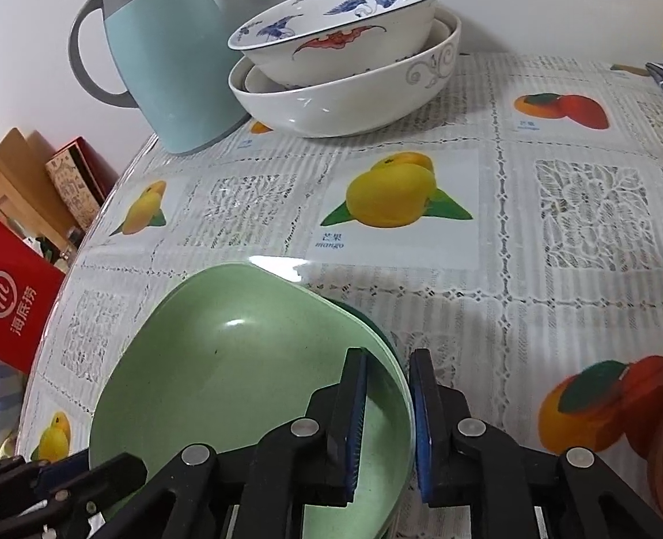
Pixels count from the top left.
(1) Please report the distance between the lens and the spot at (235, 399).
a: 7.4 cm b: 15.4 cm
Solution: b
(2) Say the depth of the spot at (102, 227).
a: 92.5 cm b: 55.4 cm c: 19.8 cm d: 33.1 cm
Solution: d
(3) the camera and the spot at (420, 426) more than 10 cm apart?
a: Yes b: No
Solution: b
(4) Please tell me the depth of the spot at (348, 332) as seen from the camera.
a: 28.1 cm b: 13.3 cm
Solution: b
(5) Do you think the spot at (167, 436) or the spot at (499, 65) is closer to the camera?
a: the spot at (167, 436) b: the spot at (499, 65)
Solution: a
